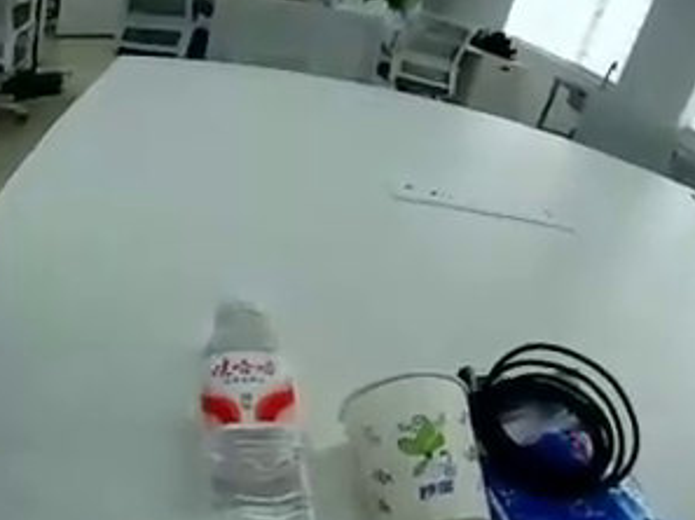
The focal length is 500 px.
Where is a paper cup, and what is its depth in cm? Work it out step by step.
Pixel: (408, 425)
Edge pixels: (358, 473), (475, 450)
Apparent size = √((475 - 358)² + (473 - 450)²) = 119 px
Real size ≈ 5.9 cm
Depth = focal length × real size / apparent size = 500 × 5.9 / 119 = 24.8 cm
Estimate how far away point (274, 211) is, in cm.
46.8
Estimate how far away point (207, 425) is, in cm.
21.2
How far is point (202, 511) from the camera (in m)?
0.23
